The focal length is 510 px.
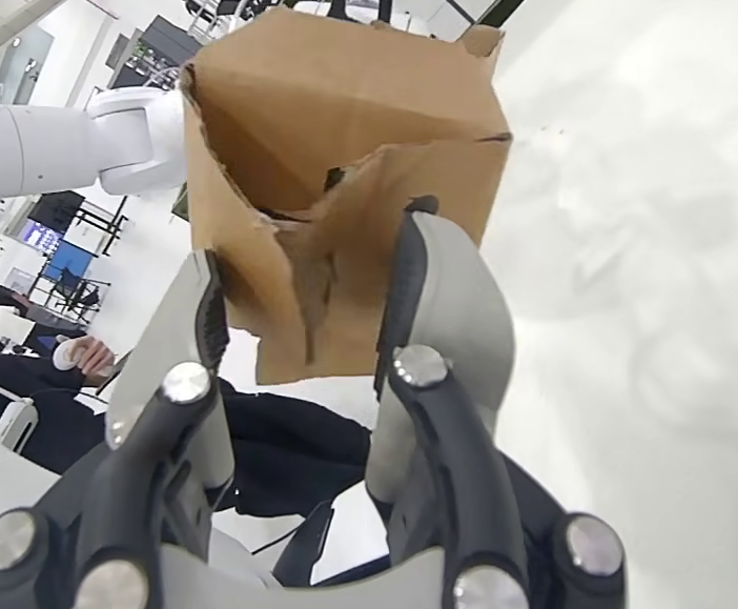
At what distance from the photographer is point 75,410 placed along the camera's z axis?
1.05 m

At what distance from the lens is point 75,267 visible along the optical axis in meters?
4.09

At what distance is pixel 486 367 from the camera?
98 millimetres

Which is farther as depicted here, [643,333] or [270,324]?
[643,333]

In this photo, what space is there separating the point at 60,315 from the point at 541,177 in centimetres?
428.3

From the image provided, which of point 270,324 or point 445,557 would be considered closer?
point 445,557

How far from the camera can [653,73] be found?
1.235 ft

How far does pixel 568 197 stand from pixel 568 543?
378 mm

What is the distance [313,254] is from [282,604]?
7.8cm

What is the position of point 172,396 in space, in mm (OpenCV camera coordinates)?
(-33, 15, 83)

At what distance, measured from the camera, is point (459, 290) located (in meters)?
0.10

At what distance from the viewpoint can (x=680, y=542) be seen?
0.27 metres

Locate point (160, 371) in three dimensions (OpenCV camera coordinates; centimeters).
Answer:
(-3.8, 1.2, 9.0)

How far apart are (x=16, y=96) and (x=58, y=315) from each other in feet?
9.90

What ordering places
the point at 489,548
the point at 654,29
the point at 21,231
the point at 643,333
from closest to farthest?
the point at 489,548, the point at 643,333, the point at 654,29, the point at 21,231

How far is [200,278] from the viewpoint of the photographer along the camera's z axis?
11.2 cm

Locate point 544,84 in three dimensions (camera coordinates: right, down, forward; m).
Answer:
(0.169, -0.213, 0.480)

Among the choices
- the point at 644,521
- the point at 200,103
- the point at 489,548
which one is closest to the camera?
the point at 489,548

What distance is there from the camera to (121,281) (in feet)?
13.60

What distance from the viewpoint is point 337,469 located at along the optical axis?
1.10 metres

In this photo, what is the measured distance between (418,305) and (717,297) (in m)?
0.27

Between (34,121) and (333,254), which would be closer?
(333,254)

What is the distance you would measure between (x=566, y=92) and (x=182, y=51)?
4.33 metres
